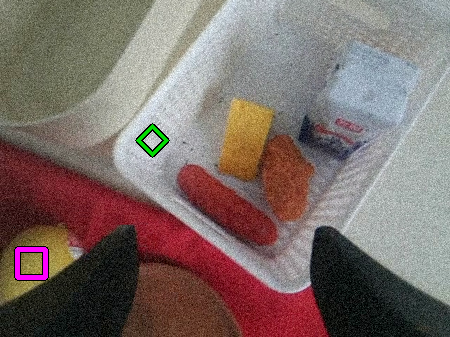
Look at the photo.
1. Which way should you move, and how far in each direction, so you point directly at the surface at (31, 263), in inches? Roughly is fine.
5 to the left and 3 down
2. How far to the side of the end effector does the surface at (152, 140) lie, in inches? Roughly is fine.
2 to the left
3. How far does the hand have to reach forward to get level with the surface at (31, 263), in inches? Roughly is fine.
4
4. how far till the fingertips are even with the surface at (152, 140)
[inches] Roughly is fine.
6
